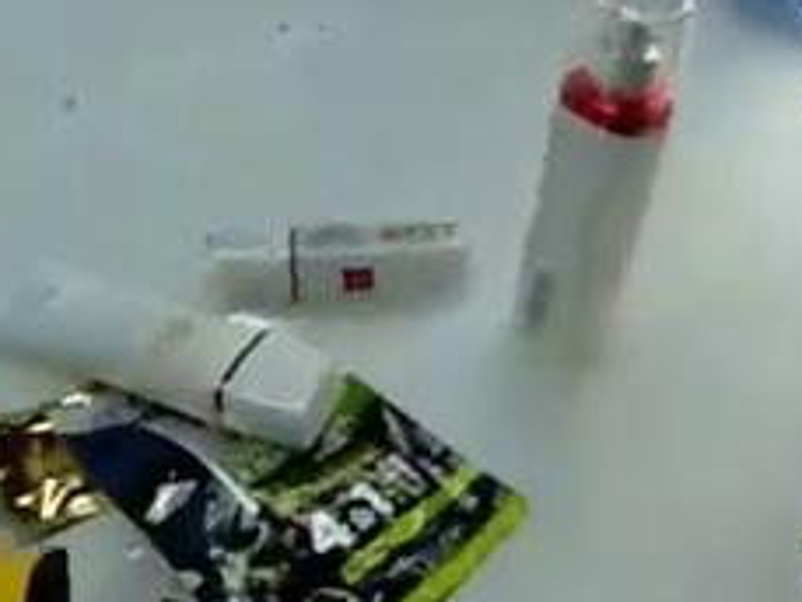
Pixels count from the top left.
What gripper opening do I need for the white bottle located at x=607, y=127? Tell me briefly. About 4.2 centimetres.
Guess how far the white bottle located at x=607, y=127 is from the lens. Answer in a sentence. The depth is 26.1 centimetres.
